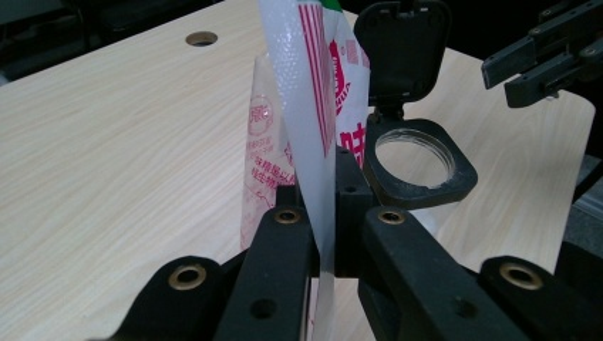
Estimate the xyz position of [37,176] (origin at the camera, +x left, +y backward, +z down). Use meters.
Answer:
(0.253, -0.293, 0.006)

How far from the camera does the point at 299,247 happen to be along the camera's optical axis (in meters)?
0.066

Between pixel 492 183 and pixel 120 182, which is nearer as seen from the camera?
pixel 120 182

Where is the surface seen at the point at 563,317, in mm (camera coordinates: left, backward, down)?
(-42, -49, 23)

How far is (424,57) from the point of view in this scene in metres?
0.232

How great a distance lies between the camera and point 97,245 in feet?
0.827

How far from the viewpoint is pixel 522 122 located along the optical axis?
383 mm

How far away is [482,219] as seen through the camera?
0.288m

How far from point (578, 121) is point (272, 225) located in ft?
1.589

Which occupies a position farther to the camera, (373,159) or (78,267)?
(78,267)

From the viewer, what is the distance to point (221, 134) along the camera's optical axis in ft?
1.125

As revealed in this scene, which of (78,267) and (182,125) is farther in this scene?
(182,125)

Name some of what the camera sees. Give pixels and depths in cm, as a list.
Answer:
- pouch (313, 85): 7.1 cm

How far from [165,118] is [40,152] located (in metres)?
0.125

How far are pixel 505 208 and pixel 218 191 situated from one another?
0.913 feet

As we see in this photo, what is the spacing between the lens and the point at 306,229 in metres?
0.073

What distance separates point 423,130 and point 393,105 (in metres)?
0.031

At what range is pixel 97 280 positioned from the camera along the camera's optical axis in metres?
0.234
